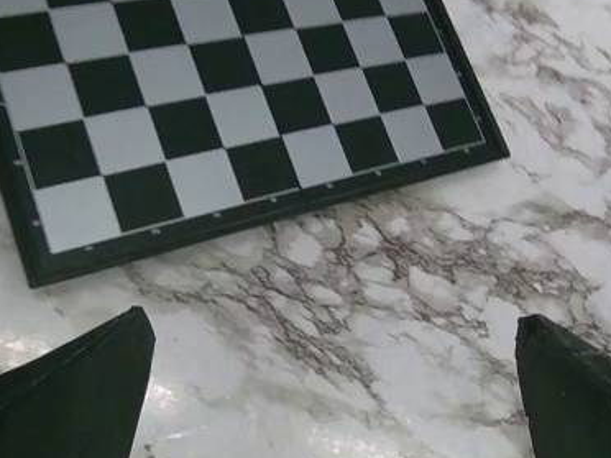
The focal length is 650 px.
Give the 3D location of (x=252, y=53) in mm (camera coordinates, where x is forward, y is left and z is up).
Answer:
(415, 33, 111)

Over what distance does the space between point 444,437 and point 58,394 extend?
32.8 centimetres

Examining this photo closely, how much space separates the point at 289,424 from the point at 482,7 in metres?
0.358

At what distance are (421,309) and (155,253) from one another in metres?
0.171

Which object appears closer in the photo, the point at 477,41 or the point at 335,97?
the point at 335,97

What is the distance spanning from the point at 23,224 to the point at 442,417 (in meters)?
0.266

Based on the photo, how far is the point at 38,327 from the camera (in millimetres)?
352

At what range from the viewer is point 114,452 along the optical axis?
12.9 cm

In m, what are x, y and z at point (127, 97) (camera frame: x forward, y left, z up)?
(0.384, 0.102, 0.076)

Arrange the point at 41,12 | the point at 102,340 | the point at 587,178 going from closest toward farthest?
the point at 102,340 < the point at 41,12 < the point at 587,178

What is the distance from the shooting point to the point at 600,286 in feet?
1.504

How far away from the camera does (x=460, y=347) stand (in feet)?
1.354

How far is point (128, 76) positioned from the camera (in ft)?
1.274

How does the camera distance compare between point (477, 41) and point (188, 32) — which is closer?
point (188, 32)

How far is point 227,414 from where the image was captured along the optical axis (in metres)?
0.362

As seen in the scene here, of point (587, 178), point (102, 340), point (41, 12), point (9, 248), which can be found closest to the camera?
point (102, 340)

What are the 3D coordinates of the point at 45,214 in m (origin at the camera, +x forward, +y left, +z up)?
(0.351, 0.137, 0.008)

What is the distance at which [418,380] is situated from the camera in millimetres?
398

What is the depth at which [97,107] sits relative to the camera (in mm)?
377

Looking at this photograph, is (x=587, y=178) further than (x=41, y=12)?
Yes

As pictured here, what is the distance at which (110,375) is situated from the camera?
0.419 feet

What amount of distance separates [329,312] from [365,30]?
197 mm

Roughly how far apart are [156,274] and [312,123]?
0.134m
